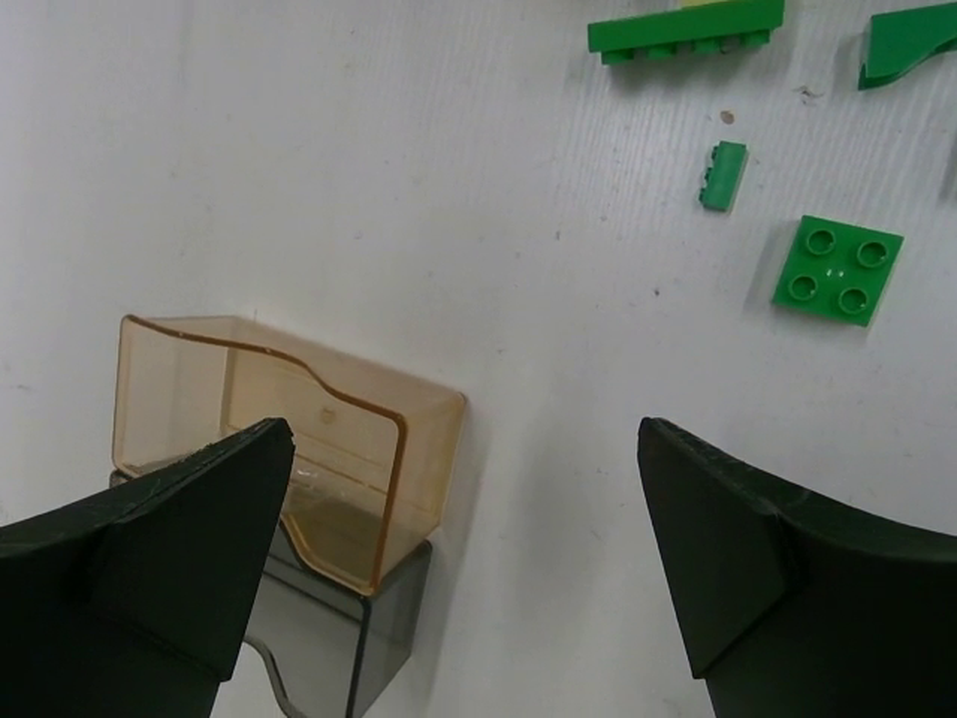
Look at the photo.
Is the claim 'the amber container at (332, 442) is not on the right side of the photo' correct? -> yes
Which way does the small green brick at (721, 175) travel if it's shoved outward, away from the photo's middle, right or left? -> right
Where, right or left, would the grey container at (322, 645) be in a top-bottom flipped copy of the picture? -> left
